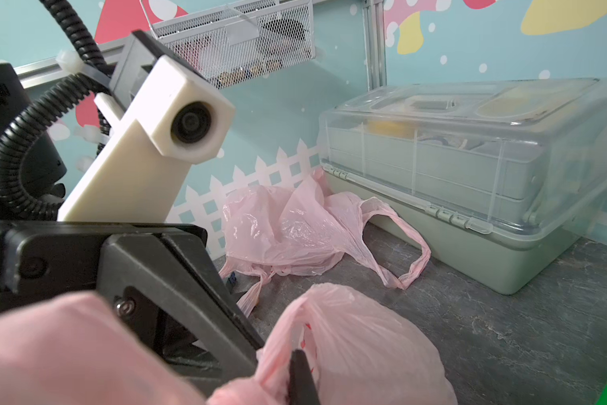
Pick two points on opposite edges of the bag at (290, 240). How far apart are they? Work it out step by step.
True size ≈ 32.2 cm
Opposite edges: (225, 251), (404, 221)
Size in pixels = √((404 − 225)² + (251 − 221)²) = 181 px
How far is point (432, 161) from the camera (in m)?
0.374
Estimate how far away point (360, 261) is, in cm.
46.2
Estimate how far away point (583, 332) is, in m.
0.314
